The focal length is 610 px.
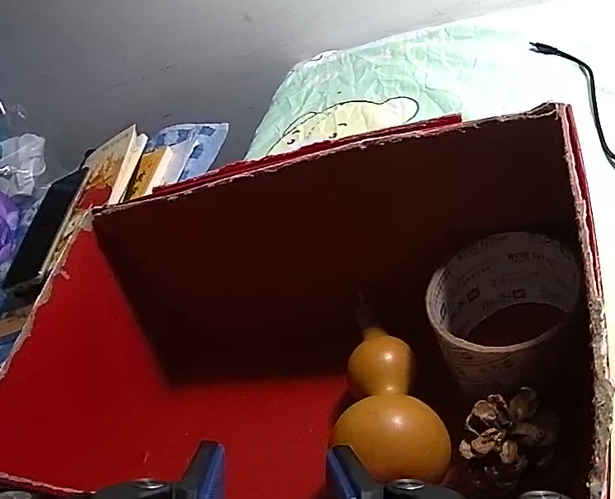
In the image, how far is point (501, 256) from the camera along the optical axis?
327mm

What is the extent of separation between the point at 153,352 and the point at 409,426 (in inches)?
8.55

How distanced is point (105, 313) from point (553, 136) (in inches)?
11.23

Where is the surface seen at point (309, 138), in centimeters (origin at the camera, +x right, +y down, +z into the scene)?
(0.3, -10.8, 59.5)

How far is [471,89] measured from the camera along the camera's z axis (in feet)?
1.773

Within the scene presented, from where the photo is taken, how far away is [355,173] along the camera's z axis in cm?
31.6

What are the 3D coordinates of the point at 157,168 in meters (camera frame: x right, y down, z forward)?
(-0.172, -0.096, 0.699)

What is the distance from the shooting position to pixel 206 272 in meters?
0.391

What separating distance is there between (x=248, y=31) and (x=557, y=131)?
54.6 cm

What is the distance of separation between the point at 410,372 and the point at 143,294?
19.4 centimetres

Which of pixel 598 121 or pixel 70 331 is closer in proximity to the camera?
pixel 70 331

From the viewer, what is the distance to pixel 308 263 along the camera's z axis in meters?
0.368

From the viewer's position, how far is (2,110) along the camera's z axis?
0.808 meters

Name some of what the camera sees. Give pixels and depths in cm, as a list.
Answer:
- pine cone [509, 432]: 25.5 cm
- orange gourd [389, 408]: 27.6 cm

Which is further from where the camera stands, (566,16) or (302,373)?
(566,16)

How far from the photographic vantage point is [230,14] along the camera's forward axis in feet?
2.353

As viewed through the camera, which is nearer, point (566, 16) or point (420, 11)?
point (566, 16)

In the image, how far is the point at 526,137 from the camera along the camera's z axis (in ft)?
0.902
